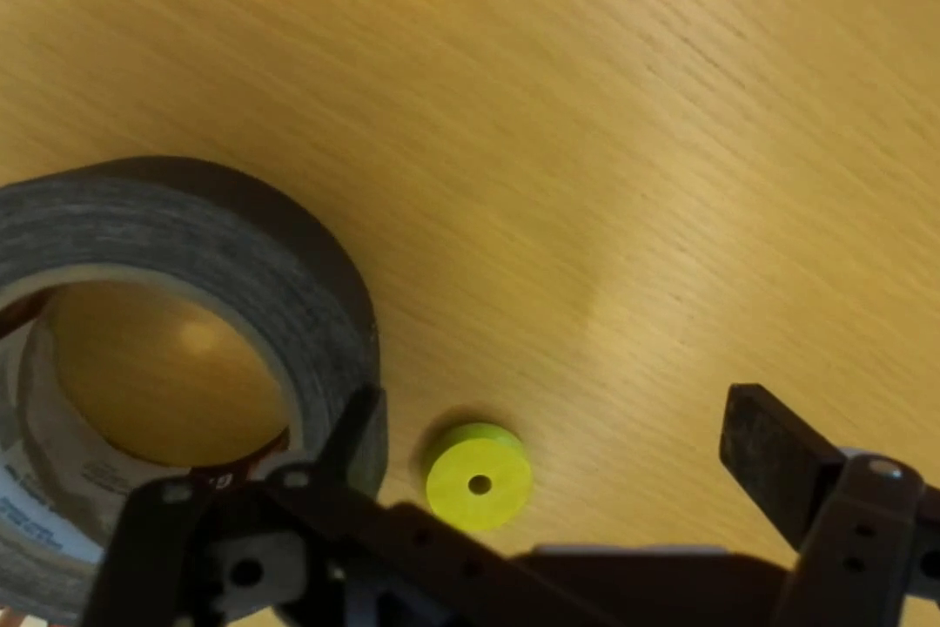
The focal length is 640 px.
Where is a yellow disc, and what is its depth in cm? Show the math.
Pixel: (480, 471)
Endpoints: (426, 477), (532, 477)
Span in the image = 532 − 426 = 106 px
Actual span ≈ 3.5 cm
Distance from the camera = focal length × actual span / span in the image = 640 × 3.5 / 106 = 21.1 cm
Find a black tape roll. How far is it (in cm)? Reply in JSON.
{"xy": [171, 223], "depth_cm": 13.4}
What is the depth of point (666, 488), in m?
0.23
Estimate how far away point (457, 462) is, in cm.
20.4
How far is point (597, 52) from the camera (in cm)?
17.5
